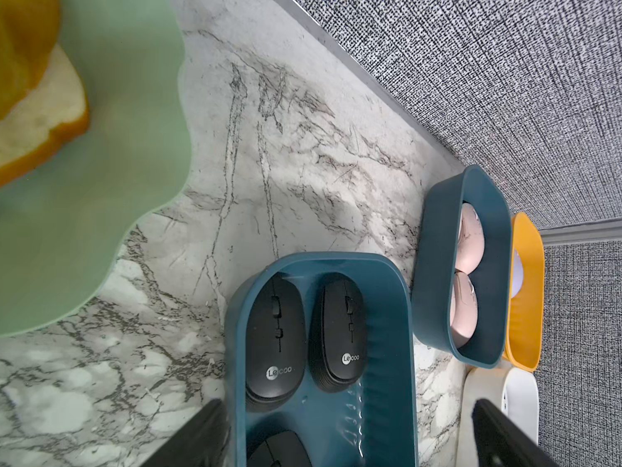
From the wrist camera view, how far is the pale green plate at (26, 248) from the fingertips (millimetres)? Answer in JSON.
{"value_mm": 168}
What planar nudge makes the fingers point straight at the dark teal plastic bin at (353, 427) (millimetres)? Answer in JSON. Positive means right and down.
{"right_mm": 10, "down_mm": 184}
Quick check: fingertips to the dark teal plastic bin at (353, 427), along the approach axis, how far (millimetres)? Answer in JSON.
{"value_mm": 114}
